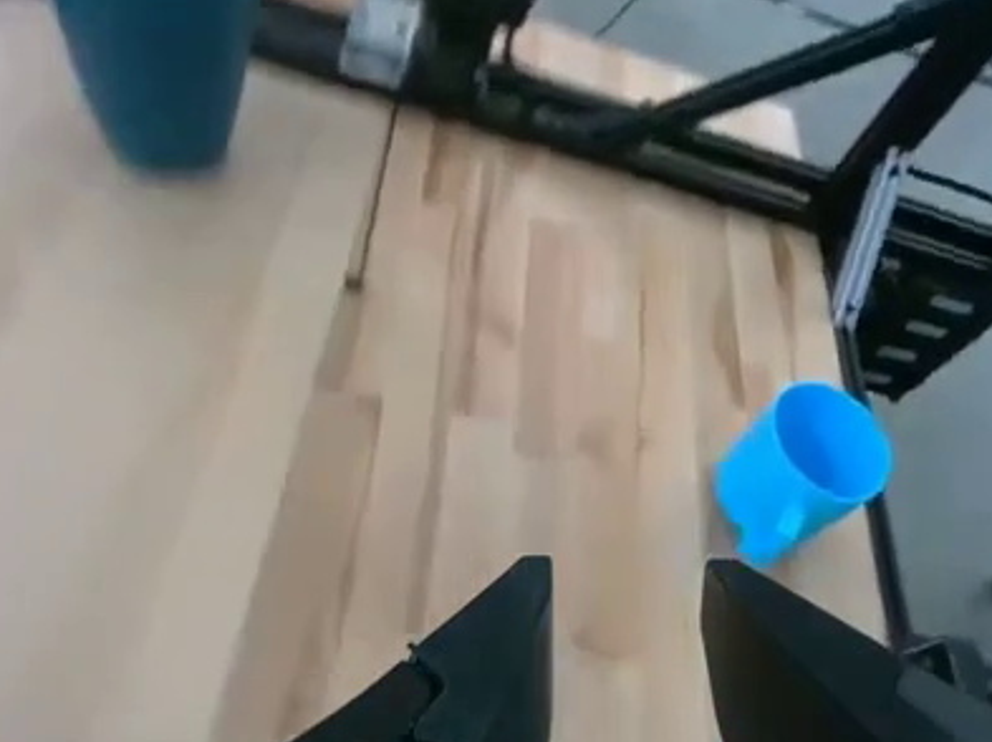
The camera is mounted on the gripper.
After a left-right flip of the image, is the dark navy cup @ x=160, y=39 to the right or left of the blue mug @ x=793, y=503?
=> right
Trimming the picture from its left side, which would disappear sooner: the dark navy cup or the blue mug?
=> the dark navy cup
Which is safer from a crop that removes the bottom part of the photo, the dark navy cup or the blue mug?
=> the dark navy cup
If a level laser beam moves upward across the image from its bottom, which of the dark navy cup or the blue mug does it cross first?
=> the blue mug
